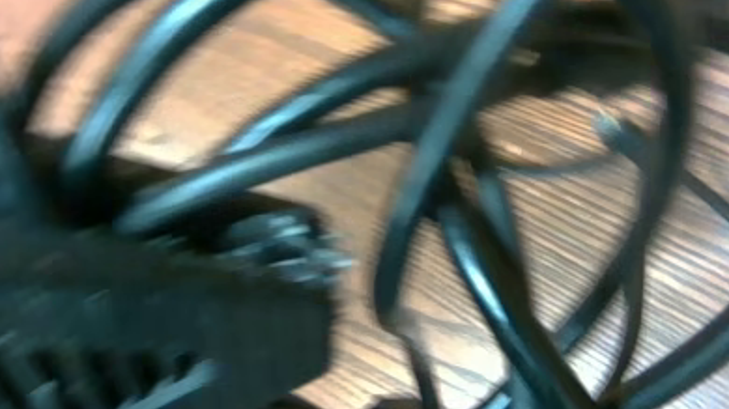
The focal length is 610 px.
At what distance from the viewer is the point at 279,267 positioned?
0.074 metres

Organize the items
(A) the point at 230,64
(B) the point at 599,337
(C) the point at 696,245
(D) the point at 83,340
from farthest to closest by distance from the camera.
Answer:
(A) the point at 230,64, (B) the point at 599,337, (C) the point at 696,245, (D) the point at 83,340

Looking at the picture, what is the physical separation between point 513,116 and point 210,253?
0.207m

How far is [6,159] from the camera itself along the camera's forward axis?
2.53 inches

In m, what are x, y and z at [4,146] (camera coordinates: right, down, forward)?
(-0.039, -0.006, 0.065)

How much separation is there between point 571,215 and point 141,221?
0.675ft

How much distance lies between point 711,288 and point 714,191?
3.4 centimetres

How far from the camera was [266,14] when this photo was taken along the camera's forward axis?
347mm

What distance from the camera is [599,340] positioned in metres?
0.237

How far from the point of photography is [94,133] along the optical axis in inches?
2.62

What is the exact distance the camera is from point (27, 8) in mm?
532

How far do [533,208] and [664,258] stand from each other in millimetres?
53

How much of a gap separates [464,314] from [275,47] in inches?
7.11

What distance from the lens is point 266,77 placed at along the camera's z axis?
34.8 centimetres

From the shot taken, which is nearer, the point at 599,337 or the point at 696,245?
the point at 696,245

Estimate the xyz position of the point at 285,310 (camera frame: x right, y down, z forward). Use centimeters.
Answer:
(-0.9, 1.2, 6.6)

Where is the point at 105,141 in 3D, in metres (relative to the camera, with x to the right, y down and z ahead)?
(-0.029, -0.007, 0.067)

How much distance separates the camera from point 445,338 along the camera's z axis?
279mm

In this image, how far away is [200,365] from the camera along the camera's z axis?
0.065m

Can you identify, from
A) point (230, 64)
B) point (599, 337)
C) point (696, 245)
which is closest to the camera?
point (696, 245)

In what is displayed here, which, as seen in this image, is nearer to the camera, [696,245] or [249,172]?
[249,172]

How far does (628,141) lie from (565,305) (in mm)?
68
